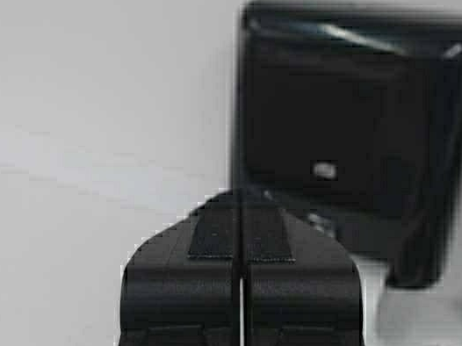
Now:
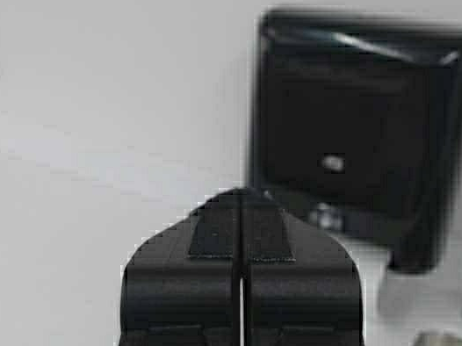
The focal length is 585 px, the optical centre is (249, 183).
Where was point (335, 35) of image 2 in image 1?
[324, 28]
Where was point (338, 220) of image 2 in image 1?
[330, 232]
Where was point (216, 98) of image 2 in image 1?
[197, 95]
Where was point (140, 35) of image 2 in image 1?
[113, 27]
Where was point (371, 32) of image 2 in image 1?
[365, 25]
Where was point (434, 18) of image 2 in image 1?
[434, 4]
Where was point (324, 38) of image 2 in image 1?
[311, 31]
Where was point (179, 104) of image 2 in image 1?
[157, 101]
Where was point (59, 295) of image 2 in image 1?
[24, 317]
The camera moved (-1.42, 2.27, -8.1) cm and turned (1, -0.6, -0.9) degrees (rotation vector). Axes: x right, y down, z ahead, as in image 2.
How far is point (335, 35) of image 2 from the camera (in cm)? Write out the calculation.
Same point in image 1: (324, 28)
Lens distortion: small
With the camera's turn undone = (324, 28) rotated by (-1, 0.6, 0.9) degrees = (332, 40)
Parallax in y = 40 - 35 = 5 px, too small to triangulate
Estimated depth ≈ 74.3 cm
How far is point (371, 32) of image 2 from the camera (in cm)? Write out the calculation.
Same point in image 1: (365, 25)
Lens distortion: small
With the camera's turn undone = (365, 25) rotated by (-1, 0.6, 0.9) degrees = (373, 37)
Parallax in y = 37 - 32 = 5 px, too small to triangulate
Estimated depth ≈ 72.9 cm
